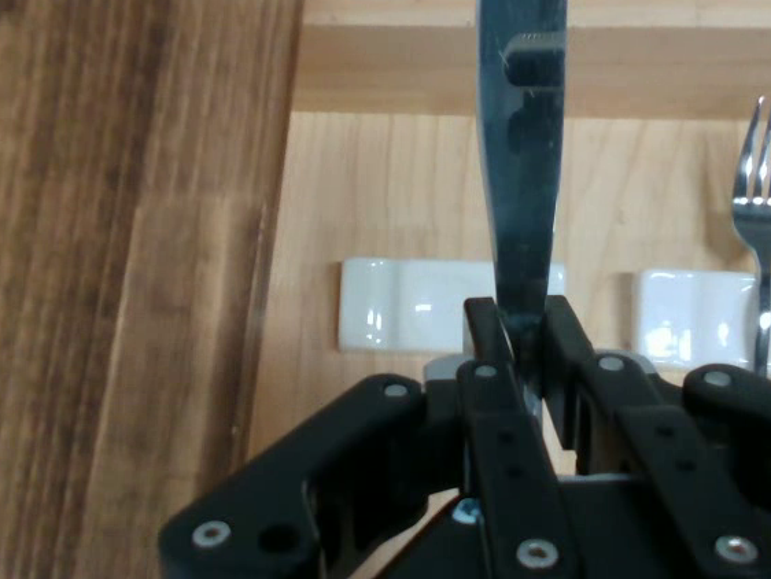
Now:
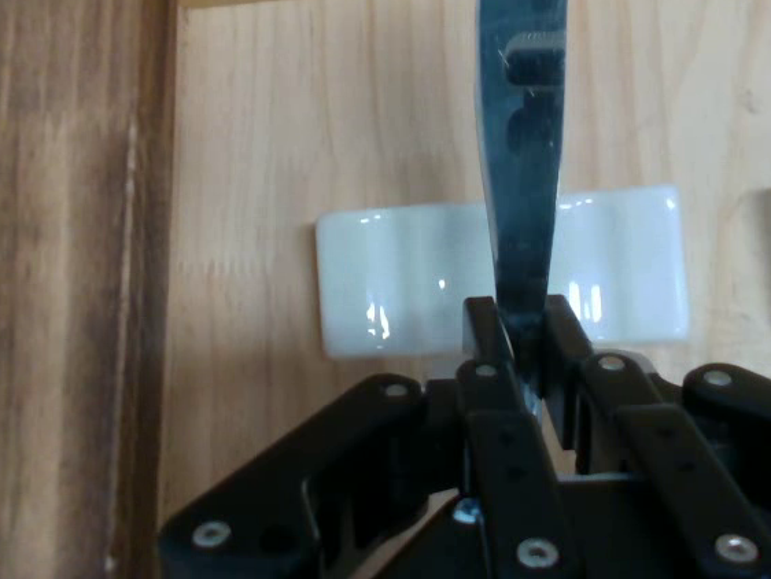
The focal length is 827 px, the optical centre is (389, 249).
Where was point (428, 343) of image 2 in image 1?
[405, 346]
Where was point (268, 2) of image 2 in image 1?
[323, 112]
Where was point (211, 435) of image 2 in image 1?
[257, 391]
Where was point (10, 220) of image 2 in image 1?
[193, 248]
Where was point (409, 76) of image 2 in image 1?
[410, 173]
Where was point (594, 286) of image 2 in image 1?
hidden
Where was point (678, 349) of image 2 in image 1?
hidden
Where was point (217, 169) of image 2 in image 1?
[278, 218]
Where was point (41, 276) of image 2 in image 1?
[209, 280]
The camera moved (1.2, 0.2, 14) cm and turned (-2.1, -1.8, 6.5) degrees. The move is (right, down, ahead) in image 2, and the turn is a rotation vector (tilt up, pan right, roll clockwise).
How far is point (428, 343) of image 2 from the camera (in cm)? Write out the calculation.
Same point in image 1: (405, 346)
Lens distortion: small
Corrected for the turn = (405, 346) rotated by (2.1, 1.8, -6.5) degrees = (440, 312)
Parallax in y = 312 - 343 = -31 px
Pixels from centre = 312 - 249 = 63 px
Depth = (focal length * move down - pixels from centre * move ahead) / parallax = (827 * 0.2 - 63 * 14) / (-31) = (165.4 - 882) / (-31) = -716.6 / (-31) = 23.1 cm
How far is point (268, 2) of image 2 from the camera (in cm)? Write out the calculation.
Same point in image 1: (323, 112)
Lens distortion: small
Corrected for the turn = (323, 112) rotated by (2.1, 1.8, -6.5) degrees = (332, 88)
Parallax in y = 88 - 2 = 86 px
Pixels from centre = 88 - 249 = -161 px
Depth = (focal length * move down - pixels from centre * move ahead) / parallax = (827 * 0.2 - (-161) * 14) / 86 = (165.4 - (-2254)) / 86 = 2419.4 / 86 = 28.1 cm
